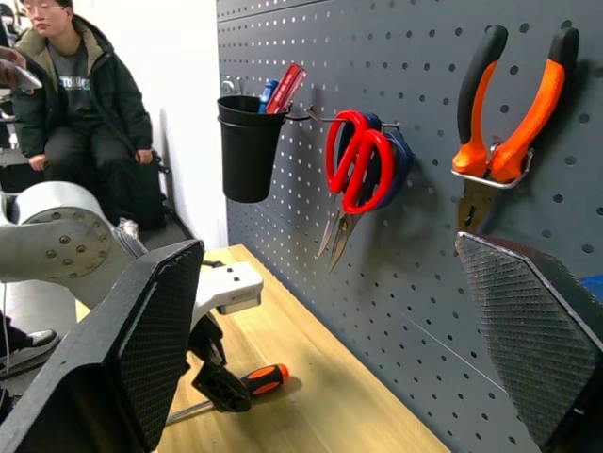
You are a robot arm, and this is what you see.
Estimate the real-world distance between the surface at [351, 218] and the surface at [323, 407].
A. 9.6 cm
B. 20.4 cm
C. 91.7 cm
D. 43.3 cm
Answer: B.
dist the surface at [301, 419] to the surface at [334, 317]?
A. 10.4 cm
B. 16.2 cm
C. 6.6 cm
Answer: B.
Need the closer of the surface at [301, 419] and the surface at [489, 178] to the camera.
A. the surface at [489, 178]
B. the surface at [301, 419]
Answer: A.
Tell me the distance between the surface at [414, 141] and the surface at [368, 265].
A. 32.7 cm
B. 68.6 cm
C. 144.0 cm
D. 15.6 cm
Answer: D.
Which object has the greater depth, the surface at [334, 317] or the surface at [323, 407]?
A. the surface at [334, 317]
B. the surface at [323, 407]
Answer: A.
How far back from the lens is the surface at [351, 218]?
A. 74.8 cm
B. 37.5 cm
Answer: B.
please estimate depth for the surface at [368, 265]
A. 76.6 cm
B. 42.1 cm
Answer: B.
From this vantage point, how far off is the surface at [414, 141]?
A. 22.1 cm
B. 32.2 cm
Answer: B.
